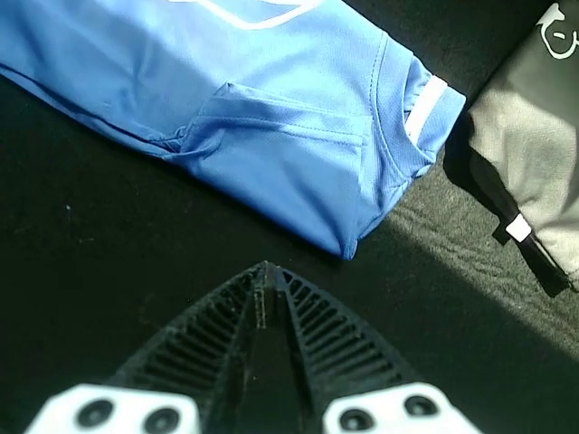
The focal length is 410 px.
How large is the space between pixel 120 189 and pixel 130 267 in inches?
2.03

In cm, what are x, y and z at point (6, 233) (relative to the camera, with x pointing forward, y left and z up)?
(25.8, 18.5, -1.0)

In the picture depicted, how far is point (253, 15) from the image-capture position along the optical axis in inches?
10.24

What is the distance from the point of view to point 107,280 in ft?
0.885

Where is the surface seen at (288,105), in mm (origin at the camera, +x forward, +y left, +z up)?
(255, 7, 70)

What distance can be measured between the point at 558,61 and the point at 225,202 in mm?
242

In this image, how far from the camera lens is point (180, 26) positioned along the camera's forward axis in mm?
256

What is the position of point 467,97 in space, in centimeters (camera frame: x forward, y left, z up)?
(29.3, -12.0, 8.6)

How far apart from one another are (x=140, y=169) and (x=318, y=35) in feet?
0.471

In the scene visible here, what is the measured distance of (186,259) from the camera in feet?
0.905

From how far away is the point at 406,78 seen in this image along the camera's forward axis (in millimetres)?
256

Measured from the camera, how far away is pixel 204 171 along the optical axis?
0.265 meters

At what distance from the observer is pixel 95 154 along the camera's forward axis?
0.262 meters

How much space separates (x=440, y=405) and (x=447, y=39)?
0.906ft

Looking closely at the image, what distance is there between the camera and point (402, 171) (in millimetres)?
264

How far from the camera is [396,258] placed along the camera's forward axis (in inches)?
11.68

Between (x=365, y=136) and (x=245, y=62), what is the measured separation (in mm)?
89

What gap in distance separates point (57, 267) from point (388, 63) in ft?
0.813
